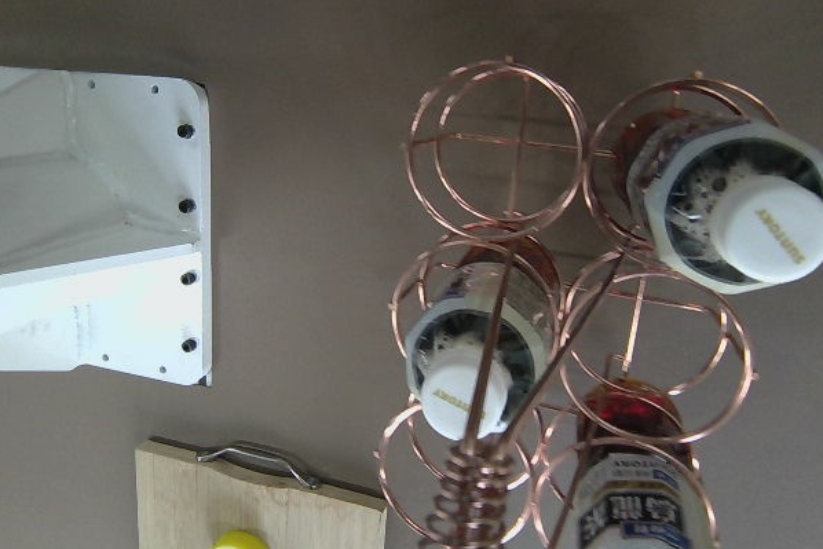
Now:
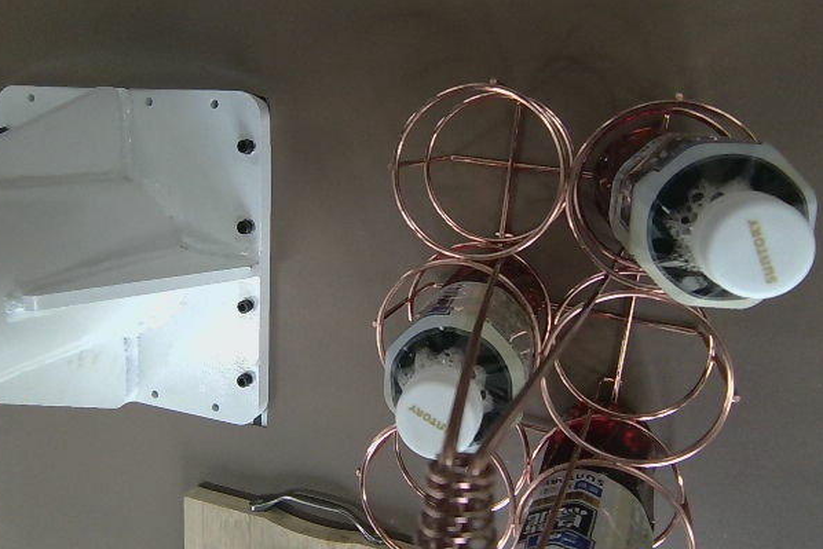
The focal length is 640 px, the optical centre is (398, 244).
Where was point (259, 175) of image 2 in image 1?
[199, 158]
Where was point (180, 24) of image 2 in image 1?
[121, 9]
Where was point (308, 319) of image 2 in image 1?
[247, 291]
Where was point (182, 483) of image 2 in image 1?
[133, 437]
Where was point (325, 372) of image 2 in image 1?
[263, 338]
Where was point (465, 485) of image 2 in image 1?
moved
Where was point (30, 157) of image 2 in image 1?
out of view
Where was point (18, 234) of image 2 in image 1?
out of view
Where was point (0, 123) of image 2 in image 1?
out of view
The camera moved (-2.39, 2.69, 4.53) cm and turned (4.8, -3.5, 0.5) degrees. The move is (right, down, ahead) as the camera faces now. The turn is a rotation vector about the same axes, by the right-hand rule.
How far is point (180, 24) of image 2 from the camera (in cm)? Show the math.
In image 1: (121, 9)
Lens distortion: small
With the camera's turn undone = (121, 9) rotated by (-4.8, 3.5, -0.5) degrees = (171, 75)
Parallax in y = 75 - 24 = 51 px
Pixels from centre = 75 - 244 = -169 px
Depth = (focal length * move down - pixels from centre * move ahead) / parallax = (640 * 2.69 - (-169) * 4.53) / 51 = (1721.6 - (-765.57)) / 51 = 2487.17 / 51 = 48.8 cm
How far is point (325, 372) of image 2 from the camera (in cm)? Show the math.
In image 1: (263, 338)
Lens distortion: small
With the camera's turn undone = (263, 338) rotated by (-4.8, 3.5, -0.5) degrees = (303, 393)
Parallax in x = 303 - 325 = -22 px
Pixels from centre = 303 - 398 = -95 px
Depth = (focal length * move right - pixels from centre * move ahead) / parallax = (640 * (-2.39) - (-95) * 4.53) / (-22) = (-1529.6 - (-430.35)) / (-22) = -1099.25 / (-22) = 50.0 cm
